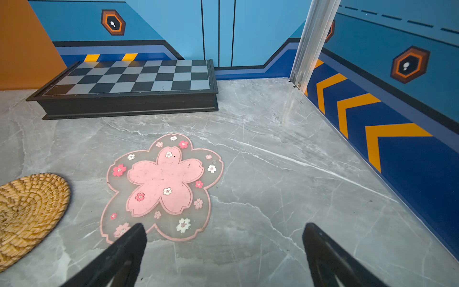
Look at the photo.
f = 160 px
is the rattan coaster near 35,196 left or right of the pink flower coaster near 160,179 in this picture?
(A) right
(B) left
B
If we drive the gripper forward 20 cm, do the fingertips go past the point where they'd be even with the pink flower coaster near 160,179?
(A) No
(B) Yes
B
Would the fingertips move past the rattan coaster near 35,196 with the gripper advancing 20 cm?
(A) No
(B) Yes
B
